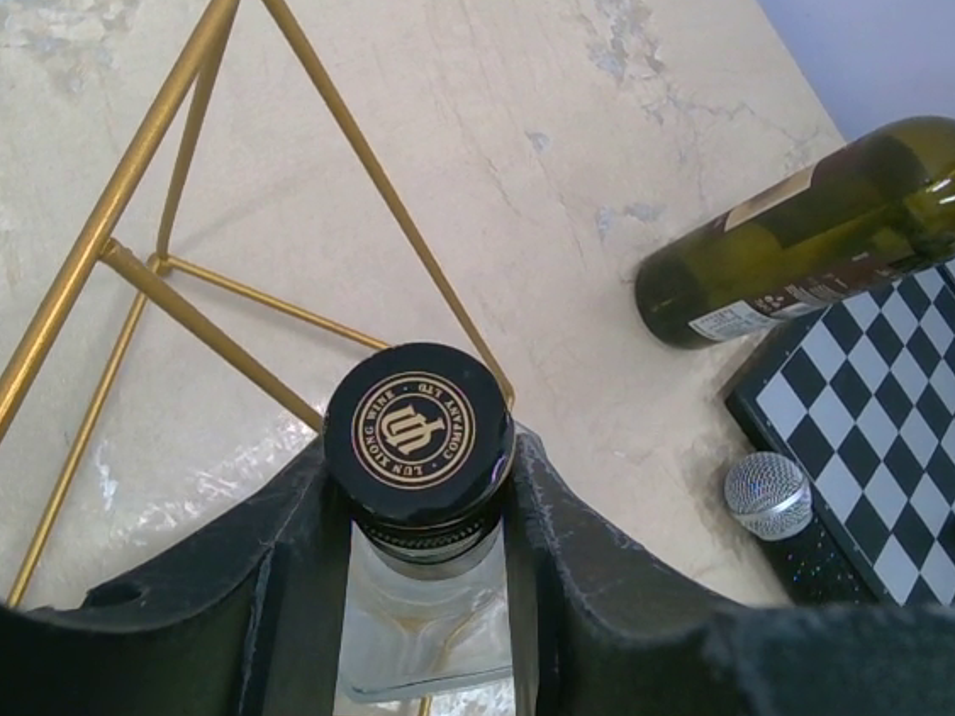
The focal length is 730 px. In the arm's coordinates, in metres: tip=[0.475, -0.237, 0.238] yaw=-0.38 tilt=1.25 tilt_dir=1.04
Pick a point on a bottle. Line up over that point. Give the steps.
Bottle: at (891, 206)
Where the gripper would land: (426, 446)
Offset right in the image ≈ 0.252 m
Offset up in the image ≈ 0.147 m
Image right, in the arm's axes = (cos(yaw), sin(yaw)) = (cos(-0.38), sin(-0.38)) = (0.929, -0.371)
Image up, in the arm's axes = (-sin(yaw), cos(yaw)) = (0.371, 0.929)
Move = offset right · image right + offset up · image up = 0.252 · (0.929, -0.371) + 0.147 · (0.371, 0.929) = (0.289, 0.043) m
Target = tip + move = (0.475, -0.237) + (0.289, 0.043) = (0.764, -0.194) m
Distance to move = √(0.289² + 0.043²) = 0.292 m
Lined up to begin with (within 0.02 m)? 0.292 ≥ 0.02, so no
